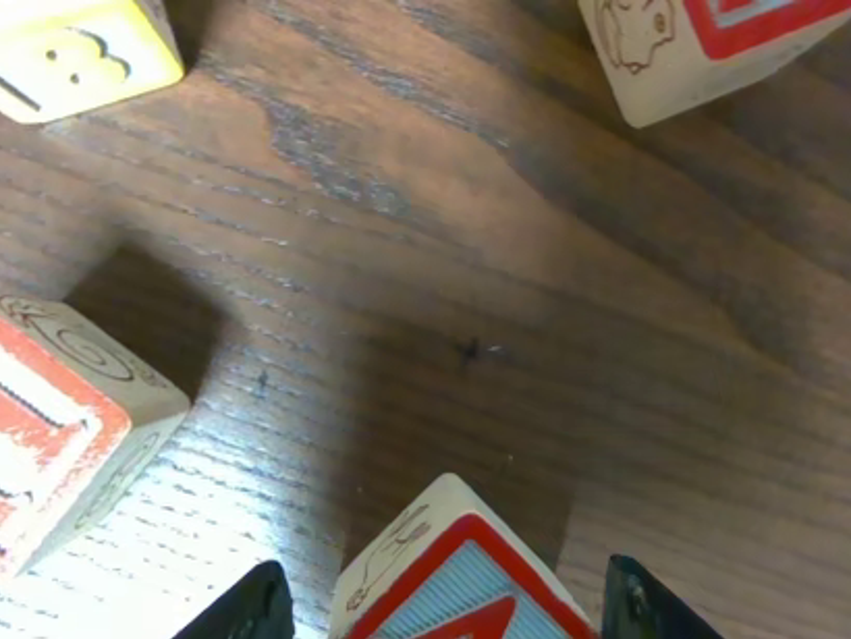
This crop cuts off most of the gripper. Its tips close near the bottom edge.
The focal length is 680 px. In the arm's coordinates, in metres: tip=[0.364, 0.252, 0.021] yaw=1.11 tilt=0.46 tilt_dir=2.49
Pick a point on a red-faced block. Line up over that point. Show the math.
Red-faced block: pixel (461, 629)
Where the gripper would land: (431, 614)
Gap right in the picture ~ 0.004 m
Gap up in the picture ~ -0.002 m
Picture right, in the arm's axes = (cos(yaw), sin(yaw)) = (cos(1.11), sin(1.11)) = (0.445, 0.896)
Picture up, in the arm's axes = (-sin(yaw), cos(yaw)) = (-0.896, 0.445)
Move = gap right * picture right + gap up * picture up = 0.004 * (0.445, 0.896) + (-0.002) * (-0.896, 0.445) = (0.004, 0.003) m
Target = tip + move = (0.364, 0.252) + (0.004, 0.003) = (0.368, 0.255) m
Length of the move = sqrt(0.004**2 + 0.003**2) = 0.005 m
Lined up before the move (within 0.02 m)? 0.005 < 0.02, so yes
